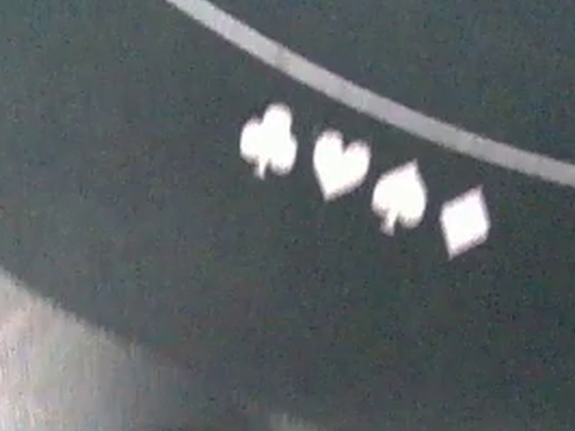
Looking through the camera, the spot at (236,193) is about 13.4 cm away.
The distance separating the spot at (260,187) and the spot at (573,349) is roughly 5.6 cm.
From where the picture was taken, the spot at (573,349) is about 13.6 cm away.
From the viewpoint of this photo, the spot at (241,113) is 13.3 cm away.
